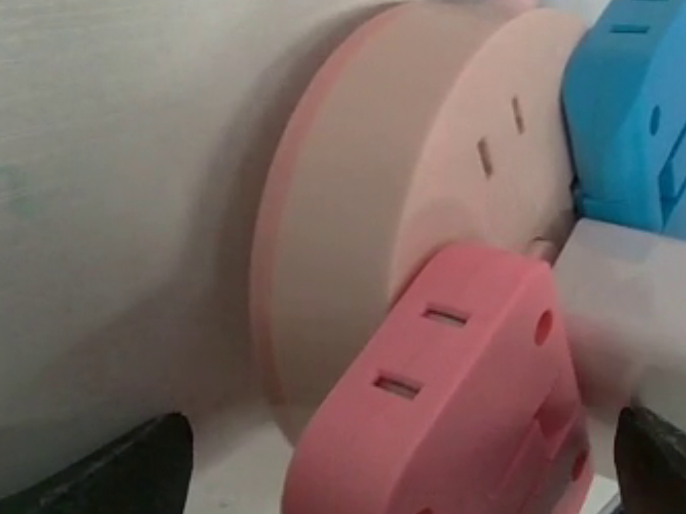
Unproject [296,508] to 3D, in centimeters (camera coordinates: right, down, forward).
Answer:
(-0.6, 3.3, 10.4)

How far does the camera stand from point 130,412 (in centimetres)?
14.5

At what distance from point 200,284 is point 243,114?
0.03 m

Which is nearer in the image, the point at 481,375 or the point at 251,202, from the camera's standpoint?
the point at 481,375

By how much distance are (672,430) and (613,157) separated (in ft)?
0.17

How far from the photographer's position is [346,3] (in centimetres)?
15.1

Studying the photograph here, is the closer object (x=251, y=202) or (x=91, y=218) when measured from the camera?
(x=91, y=218)

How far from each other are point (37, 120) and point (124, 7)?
20 millimetres

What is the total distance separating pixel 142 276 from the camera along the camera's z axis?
139 millimetres

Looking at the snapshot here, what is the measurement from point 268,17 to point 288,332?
53 mm

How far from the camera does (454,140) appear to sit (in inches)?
4.92

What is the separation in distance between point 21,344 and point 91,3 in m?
0.05

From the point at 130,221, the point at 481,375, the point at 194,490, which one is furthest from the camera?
the point at 194,490

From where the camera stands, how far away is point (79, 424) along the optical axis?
0.14 m

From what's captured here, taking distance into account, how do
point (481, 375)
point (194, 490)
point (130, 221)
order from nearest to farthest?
1. point (481, 375)
2. point (130, 221)
3. point (194, 490)

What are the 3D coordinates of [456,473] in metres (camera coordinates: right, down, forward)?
(0.016, 0.030, 0.109)

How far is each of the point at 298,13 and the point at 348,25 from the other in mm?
13

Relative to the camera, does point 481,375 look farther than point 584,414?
No

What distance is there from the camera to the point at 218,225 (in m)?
0.15

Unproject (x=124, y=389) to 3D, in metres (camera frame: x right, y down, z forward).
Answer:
(-0.037, 0.023, 0.143)

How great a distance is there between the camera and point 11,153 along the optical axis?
0.12 metres

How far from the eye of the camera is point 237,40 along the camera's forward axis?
0.449ft

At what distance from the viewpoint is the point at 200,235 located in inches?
5.69
